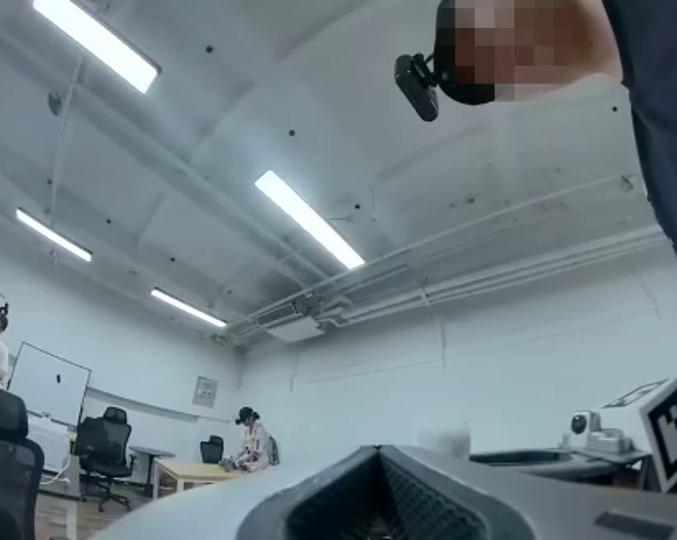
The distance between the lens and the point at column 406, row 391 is 2.77 m.
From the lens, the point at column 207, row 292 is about 4.11 m away.
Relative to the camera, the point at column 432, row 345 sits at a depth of 2.92 m.
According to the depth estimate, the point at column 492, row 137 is 2.24 m from the camera.
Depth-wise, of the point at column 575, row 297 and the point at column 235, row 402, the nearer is the point at column 575, row 297.
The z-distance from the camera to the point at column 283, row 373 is 4.26 m.
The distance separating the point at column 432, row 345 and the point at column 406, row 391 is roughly 0.69 m.
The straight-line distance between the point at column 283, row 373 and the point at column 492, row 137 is 4.68 m.
